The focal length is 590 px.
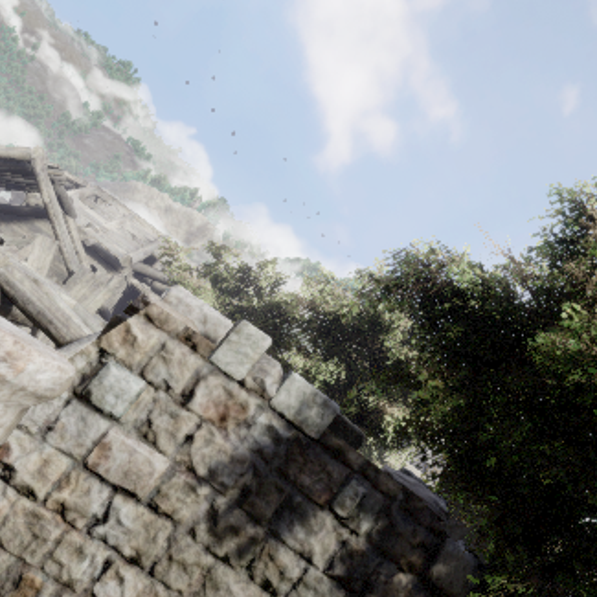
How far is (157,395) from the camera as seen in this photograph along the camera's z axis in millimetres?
4740

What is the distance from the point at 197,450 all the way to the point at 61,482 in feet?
3.57

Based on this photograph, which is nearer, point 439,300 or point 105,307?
point 439,300

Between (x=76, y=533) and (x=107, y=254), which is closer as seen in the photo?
(x=76, y=533)

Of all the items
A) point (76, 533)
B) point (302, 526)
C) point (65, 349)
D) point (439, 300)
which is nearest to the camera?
point (76, 533)

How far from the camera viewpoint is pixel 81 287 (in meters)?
14.3

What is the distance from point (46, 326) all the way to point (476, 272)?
613 cm

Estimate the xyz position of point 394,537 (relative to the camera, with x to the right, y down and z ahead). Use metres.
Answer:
(0.82, 2.09, 5.05)

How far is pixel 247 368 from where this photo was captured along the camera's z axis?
4.92 m

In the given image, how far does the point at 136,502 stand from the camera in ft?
15.0

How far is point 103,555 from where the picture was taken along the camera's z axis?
14.6 feet

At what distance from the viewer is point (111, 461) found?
14.8 feet

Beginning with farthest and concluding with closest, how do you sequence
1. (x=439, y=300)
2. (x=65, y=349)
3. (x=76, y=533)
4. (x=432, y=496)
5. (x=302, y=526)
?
(x=439, y=300) > (x=65, y=349) > (x=432, y=496) > (x=302, y=526) > (x=76, y=533)

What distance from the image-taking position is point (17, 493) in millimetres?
4369

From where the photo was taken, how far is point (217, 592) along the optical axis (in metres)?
4.64

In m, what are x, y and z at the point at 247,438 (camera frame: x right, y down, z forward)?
(-0.44, 1.19, 4.88)

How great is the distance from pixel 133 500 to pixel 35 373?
2.84m

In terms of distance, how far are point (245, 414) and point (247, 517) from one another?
850mm

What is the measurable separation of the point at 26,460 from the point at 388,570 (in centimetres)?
315

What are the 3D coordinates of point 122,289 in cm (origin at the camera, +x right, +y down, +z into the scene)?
(-867, -35, 2843)

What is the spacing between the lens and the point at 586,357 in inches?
164

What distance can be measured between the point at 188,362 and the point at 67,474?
130 cm

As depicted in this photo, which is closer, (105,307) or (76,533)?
(76,533)
